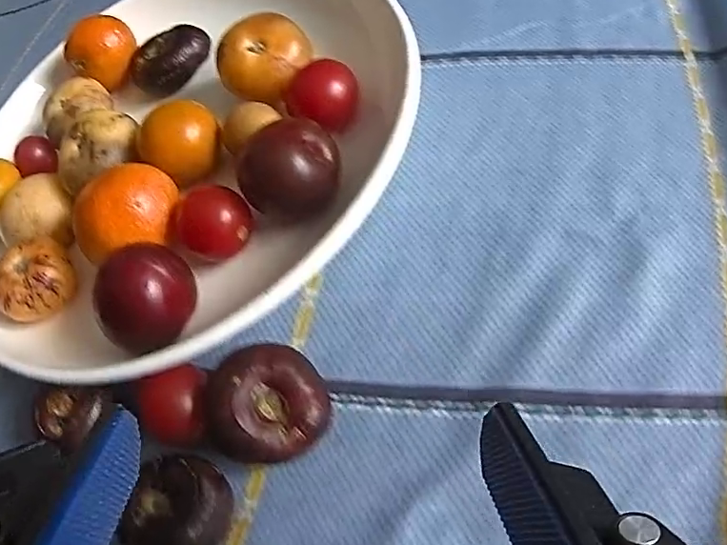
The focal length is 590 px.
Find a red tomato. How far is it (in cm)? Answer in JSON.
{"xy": [327, 90], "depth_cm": 23.5}
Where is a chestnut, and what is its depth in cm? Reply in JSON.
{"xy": [269, 400], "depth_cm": 18.6}
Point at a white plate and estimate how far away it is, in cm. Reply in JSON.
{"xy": [353, 22], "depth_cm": 27.0}
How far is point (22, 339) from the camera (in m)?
0.238
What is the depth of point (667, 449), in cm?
15.3
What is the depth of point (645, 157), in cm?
20.7
